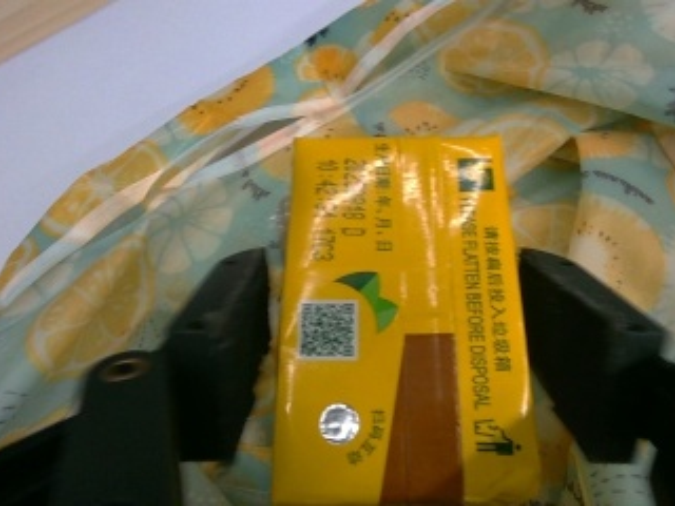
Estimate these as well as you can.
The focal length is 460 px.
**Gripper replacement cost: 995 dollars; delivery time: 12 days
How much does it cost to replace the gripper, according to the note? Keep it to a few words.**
995 dollars

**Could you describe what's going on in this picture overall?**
A yellow drink carton with Chinese and English printing sits between the dark jaws of a gripper. Beneath it is crumpled pale green fabric or sheeting patterned with oranges and other citrus slices. A plain white surface and a bit of light wood show in the upper left corner.

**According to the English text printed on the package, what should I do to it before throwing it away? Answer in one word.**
Flatten

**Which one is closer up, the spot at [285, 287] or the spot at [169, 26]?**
The spot at [285, 287].

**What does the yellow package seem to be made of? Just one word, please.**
Cardboard

